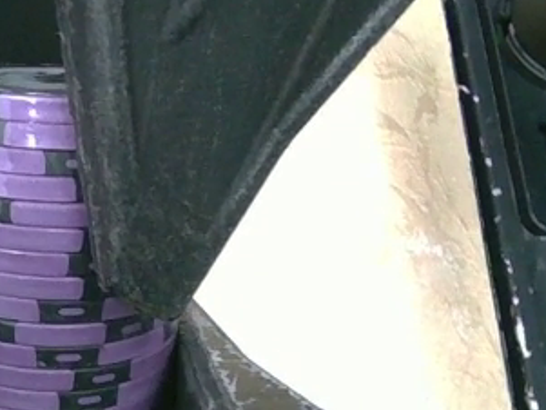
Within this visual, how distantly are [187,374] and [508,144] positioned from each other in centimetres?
32.0

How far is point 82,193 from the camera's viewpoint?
0.09 metres

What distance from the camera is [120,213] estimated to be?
9.0 centimetres

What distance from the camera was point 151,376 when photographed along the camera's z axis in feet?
0.33

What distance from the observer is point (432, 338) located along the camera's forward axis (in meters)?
0.37

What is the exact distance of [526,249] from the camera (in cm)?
38.6

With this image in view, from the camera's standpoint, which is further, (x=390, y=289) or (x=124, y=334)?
(x=390, y=289)

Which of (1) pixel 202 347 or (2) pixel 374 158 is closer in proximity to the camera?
(1) pixel 202 347

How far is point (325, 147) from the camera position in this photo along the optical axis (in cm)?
38.4

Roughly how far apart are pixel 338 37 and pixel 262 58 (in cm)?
1.1

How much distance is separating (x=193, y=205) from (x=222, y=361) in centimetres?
2.4

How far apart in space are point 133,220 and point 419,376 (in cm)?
28.7

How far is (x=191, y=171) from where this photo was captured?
0.315 feet

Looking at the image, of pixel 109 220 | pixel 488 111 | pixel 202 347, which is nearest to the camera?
pixel 109 220

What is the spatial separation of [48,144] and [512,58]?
34.9 centimetres

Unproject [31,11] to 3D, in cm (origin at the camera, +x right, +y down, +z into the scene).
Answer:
(-3.1, -2.5, 9.8)

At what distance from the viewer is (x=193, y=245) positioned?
0.10m

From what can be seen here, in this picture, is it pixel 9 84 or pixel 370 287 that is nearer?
pixel 9 84

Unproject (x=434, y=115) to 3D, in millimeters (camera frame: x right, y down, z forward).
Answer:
(75, -44, 403)

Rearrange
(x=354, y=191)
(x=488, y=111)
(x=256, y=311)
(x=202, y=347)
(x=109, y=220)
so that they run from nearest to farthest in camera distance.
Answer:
(x=109, y=220) → (x=202, y=347) → (x=256, y=311) → (x=354, y=191) → (x=488, y=111)

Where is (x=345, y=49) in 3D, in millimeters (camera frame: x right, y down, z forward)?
(9, -20, 103)

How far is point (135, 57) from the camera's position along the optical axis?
8.6 cm

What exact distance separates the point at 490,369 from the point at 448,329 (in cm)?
2.3
